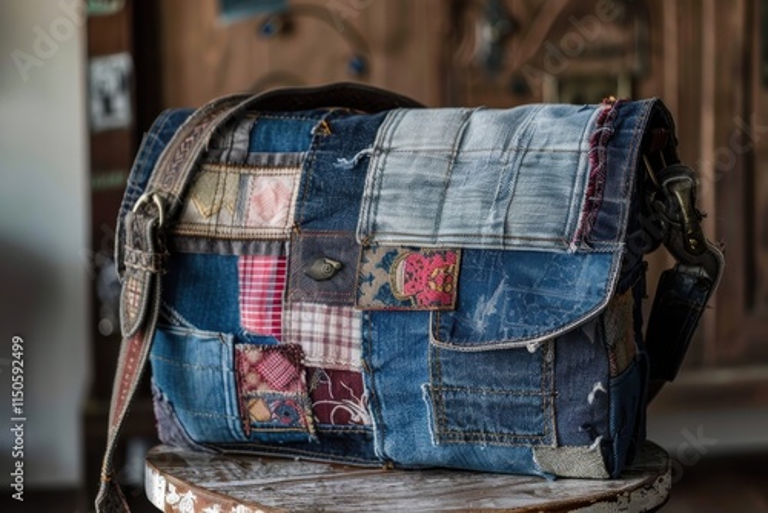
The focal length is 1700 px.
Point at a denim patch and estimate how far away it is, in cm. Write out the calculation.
Position in the image: (478, 178)
Opposite edges: (364, 194), (585, 163)
Span in the image = √((585 − 364)² + (194 − 163)²) = 223 px
Physical span ≈ 16.9 cm
Depth = focal length × physical span / span in the image = 1700 × 16.9 / 223 = 128.8 cm
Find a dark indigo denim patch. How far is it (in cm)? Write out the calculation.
Position in the image: (582, 386)
Opposite edges: (581, 444), (584, 324)
Span in the image = √((584 − 581)² + (444 − 324)²) = 120 px
Physical span ≈ 8.8 cm
Depth = focal length × physical span / span in the image = 1700 × 8.8 / 120 = 124.7 cm
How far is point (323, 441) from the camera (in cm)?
134.1
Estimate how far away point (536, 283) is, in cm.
124.0
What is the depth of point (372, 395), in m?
1.292
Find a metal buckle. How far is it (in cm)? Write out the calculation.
Position in the image: (681, 206)
Opposite edges: (647, 155), (701, 254)
Span in the image = √((701 − 647)² + (254 − 155)²) = 113 px
Physical span ≈ 8.5 cm
Depth = focal length × physical span / span in the image = 1700 × 8.5 / 113 = 127.9 cm
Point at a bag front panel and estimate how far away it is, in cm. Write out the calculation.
Position in the image: (397, 298)
Opposite edges: (166, 275), (618, 321)
Span in the image = √((618 − 166)² + (321 − 275)²) = 454 px
Physical span ≈ 34.7 cm
Depth = focal length × physical span / span in the image = 1700 × 34.7 / 454 = 129.9 cm
